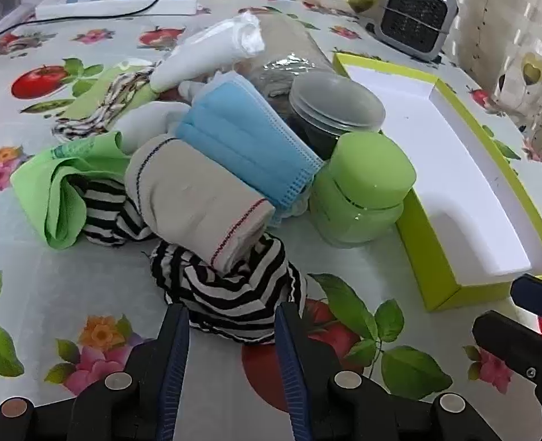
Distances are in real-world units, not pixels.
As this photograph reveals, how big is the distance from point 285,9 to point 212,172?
50.2cm

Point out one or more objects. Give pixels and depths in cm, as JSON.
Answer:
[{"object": "light-green cloth", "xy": [58, 194], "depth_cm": 16.8}, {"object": "desk", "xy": [58, 268], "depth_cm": 17.8}, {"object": "striped cloth", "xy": [229, 286], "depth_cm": 16.7}, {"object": "rolled beige sock", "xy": [201, 199], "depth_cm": 16.3}, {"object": "folded blue face mask", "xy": [247, 144], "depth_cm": 20.1}, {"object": "white rolled cloth", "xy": [211, 51], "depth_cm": 22.5}]

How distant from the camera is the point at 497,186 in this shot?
0.306 m

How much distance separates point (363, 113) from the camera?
0.751 feet

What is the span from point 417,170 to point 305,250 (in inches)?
5.86

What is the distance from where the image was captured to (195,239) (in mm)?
162

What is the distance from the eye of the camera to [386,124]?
0.334 m

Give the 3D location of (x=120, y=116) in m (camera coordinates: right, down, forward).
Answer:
(-0.108, -0.077, 0.232)

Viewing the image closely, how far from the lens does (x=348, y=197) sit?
198mm

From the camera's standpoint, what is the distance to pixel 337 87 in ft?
0.800

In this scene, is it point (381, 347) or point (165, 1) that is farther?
point (165, 1)

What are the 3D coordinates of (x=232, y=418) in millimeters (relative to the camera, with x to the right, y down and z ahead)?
(-16, 97, 152)

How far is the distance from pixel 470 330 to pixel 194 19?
0.494m

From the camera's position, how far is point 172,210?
0.164m

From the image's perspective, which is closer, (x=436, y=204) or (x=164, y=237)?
(x=164, y=237)

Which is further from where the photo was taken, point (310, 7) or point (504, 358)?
point (310, 7)

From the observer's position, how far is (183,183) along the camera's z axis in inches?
6.52

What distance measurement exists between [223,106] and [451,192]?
0.716 feet
